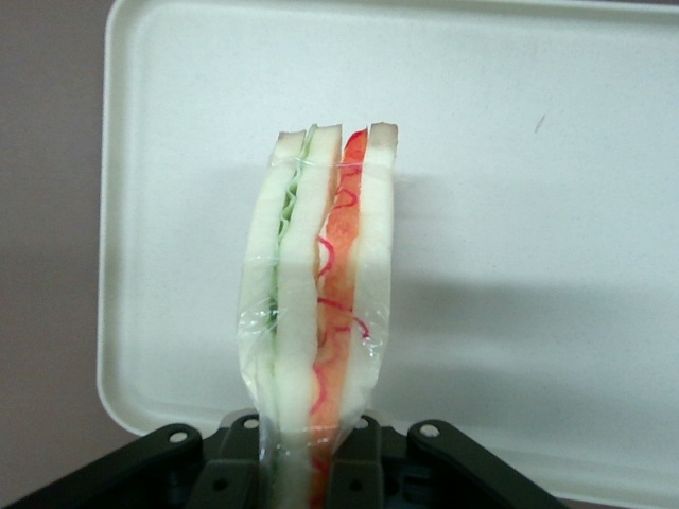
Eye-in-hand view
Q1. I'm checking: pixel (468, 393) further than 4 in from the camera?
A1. Yep

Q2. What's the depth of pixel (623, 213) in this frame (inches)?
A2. 8.8 in from the camera.

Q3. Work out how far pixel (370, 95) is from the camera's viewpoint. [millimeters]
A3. It's about 228 mm away.

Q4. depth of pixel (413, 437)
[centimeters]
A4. 11.3 cm.

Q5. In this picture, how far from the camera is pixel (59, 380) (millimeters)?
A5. I'd say 267 mm.

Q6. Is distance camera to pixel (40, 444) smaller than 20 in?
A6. Yep

